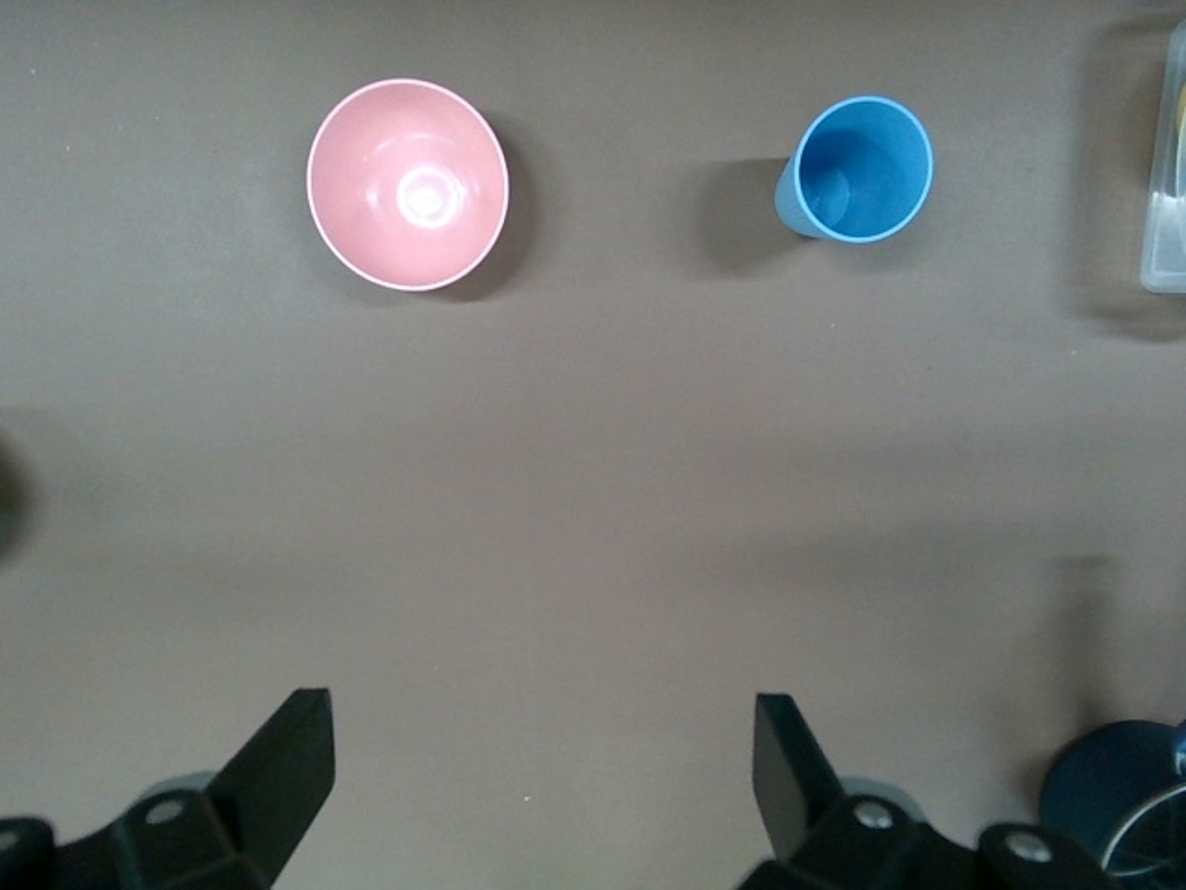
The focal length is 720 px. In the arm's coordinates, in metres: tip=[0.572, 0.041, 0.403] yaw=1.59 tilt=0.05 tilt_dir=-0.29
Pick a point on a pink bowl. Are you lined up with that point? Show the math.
Pink bowl: at (410, 186)
Spot straight below the gripper: (586, 439)
Error right in the picture ≈ -0.124 m
Error up in the picture ≈ 0.189 m
Picture right, in the arm's axes = (cos(yaw), sin(yaw)) = (cos(1.59), sin(1.59)) = (-0.019, 1.000)
Picture up, in the arm's axes = (-sin(yaw), cos(yaw)) = (-1.000, -0.019)
Move = error right * picture right + error up * picture up = -0.124 * (-0.019, 1.000) + 0.189 * (-1.000, -0.019) = (-0.187, -0.128) m
Target = tip + move = (0.572, 0.041) + (-0.187, -0.128) = (0.385, -0.087) m
Distance to move = sqrt((-0.187)^2 + (-0.128)^2) = 0.227 m
Lined up (within 0.02 m)? 0.227 >= 0.02, so no
